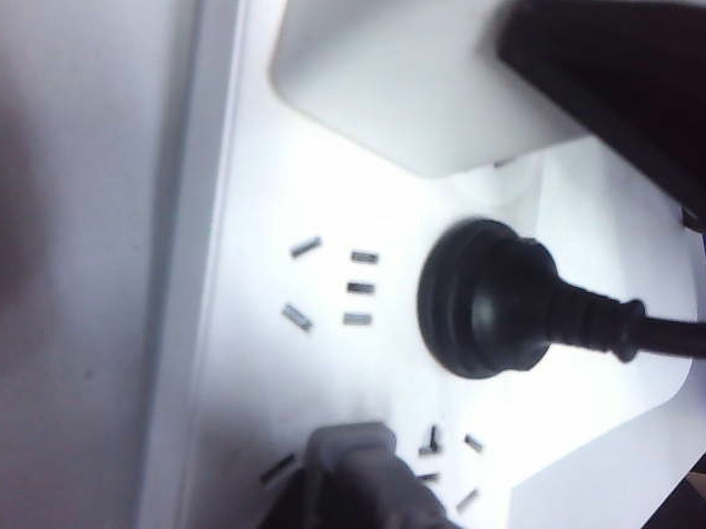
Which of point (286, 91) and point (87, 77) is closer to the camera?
point (286, 91)

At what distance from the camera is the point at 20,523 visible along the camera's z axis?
9.7 cm

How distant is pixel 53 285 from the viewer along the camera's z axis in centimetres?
10.1

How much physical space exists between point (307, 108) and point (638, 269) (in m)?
0.21

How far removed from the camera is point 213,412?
7.7 cm

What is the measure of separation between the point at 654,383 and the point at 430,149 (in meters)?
0.21

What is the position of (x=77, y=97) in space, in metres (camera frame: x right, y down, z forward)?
(-0.051, -0.031, 0.105)

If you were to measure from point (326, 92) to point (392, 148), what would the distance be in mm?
17

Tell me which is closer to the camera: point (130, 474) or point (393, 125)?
point (393, 125)

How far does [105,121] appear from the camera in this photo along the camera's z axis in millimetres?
108

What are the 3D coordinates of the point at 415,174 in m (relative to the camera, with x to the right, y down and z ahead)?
(0.012, -0.017, 0.101)

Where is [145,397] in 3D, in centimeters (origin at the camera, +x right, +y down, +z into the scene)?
(-4.0, 2.6, 11.0)

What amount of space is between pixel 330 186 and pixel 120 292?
0.05 metres

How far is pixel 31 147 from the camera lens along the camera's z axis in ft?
0.33

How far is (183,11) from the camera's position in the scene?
0.387 feet

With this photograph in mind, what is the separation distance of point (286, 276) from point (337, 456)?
28 mm

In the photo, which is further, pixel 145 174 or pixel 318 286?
pixel 145 174

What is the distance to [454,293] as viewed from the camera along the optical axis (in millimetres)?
97

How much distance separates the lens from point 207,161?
3.31 inches

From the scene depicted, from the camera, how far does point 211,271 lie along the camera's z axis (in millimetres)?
78
